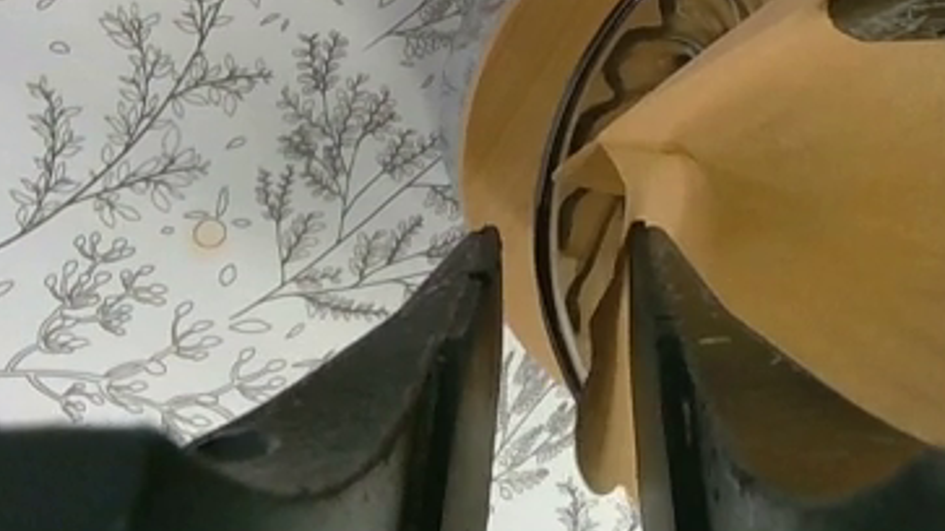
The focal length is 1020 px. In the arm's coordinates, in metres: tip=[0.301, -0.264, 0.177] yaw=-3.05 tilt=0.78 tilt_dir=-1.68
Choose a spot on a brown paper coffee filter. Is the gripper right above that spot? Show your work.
Brown paper coffee filter: at (941, 222)
Going straight down, the gripper lands at: (548, 230)
Gap right in the picture ≈ 0.077 m
Gap up in the picture ≈ -0.005 m
Picture right, in the arm's axes = (cos(yaw), sin(yaw)) = (cos(-3.05), sin(-3.05)) = (-0.996, -0.091)
Picture up, in the arm's axes = (-sin(yaw), cos(yaw)) = (0.091, -0.996)
Move = gap right × picture right + gap up × picture up = 0.077 × (-0.996, -0.091) + (-0.005) × (0.091, -0.996) = (-0.077, -0.002) m
Target = tip + move = (0.301, -0.264) + (-0.077, -0.002) = (0.224, -0.266) m
Distance to move = √((-0.077)² + (-0.002)²) = 0.077 m
Lined up (within 0.02 m)? 0.077 ≥ 0.02, so no
